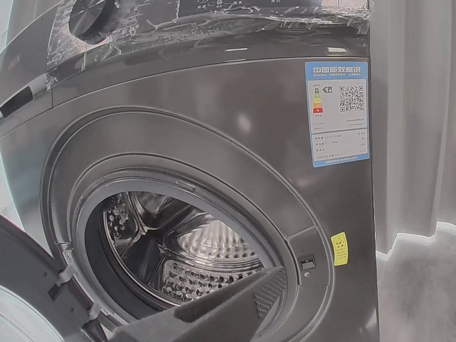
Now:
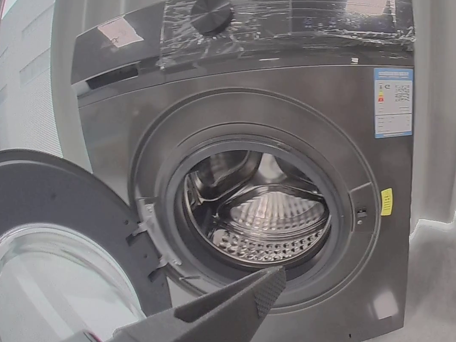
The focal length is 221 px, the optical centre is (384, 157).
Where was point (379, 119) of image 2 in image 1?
[317, 139]
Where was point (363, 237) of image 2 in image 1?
[315, 290]
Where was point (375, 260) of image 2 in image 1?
[335, 311]
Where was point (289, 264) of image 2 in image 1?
hidden
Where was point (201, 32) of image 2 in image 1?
[77, 35]
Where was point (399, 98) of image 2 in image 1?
[347, 106]
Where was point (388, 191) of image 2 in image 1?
[341, 236]
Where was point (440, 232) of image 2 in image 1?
[420, 247]
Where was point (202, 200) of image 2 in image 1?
[146, 228]
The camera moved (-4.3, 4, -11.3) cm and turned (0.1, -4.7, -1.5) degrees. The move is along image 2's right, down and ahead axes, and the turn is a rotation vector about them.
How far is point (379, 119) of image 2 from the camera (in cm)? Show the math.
Match in image 1: (317, 139)
Lens distortion: small
Without the rotation = (317, 139) rotated by (-0.1, 4.7, 1.5) degrees = (337, 138)
Shift in x = 337 − 379 = -42 px
Pixels from centre = 337 − 384 = -47 px
Depth = (focal length × move right − pixels from centre × move ahead) ÷ shift = (221 × (-4.3) − (-47) × (-11.3)) ÷ (-42) = (-950.3 − 531.1) ÷ (-42) = -1481.4 ÷ (-42) = 35.3 cm
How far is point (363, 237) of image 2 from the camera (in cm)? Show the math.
Match in image 1: (315, 290)
Lens distortion: too large to triangulate
Depth by eye ≈ 41.0 cm
